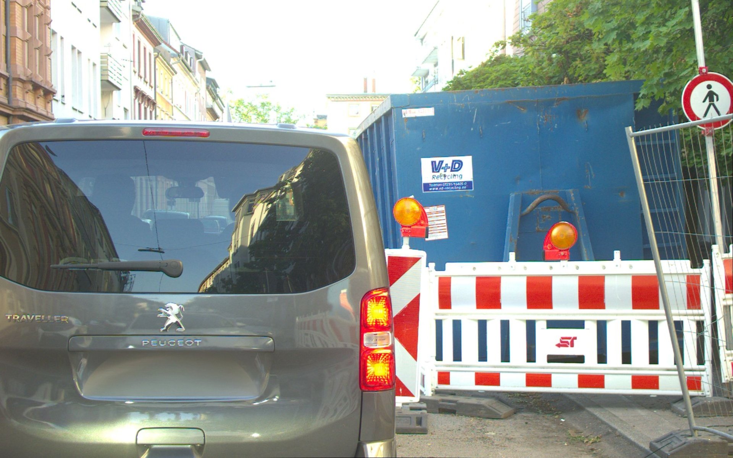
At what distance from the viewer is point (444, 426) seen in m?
9.93

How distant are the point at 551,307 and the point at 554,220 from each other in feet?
5.54

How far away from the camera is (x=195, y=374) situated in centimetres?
501

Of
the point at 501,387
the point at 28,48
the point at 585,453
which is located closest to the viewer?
the point at 585,453

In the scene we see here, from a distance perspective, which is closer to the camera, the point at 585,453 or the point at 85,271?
the point at 85,271

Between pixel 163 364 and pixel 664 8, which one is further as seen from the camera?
pixel 664 8

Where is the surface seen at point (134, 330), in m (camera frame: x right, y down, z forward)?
(-0.87, 0.40, 4.97)

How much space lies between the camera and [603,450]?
876cm

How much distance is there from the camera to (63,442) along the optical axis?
4.93 meters

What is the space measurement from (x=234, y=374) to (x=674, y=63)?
304 inches

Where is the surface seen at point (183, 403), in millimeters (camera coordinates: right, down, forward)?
(-689, 679, 5000)

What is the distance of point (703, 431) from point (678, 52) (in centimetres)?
409

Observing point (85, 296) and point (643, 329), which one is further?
point (643, 329)

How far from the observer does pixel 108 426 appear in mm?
4965

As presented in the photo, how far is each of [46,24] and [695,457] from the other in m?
30.2

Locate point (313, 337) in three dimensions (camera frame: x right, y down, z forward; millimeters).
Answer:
(-196, 435, 5068)

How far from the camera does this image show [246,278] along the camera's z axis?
5088 mm

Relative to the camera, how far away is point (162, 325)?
4.94 m

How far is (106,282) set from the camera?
16.4ft

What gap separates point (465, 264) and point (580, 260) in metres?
1.01

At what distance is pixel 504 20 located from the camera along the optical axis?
60.2 meters

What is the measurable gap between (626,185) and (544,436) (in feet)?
9.77

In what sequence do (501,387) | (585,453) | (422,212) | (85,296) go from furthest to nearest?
(422,212), (501,387), (585,453), (85,296)
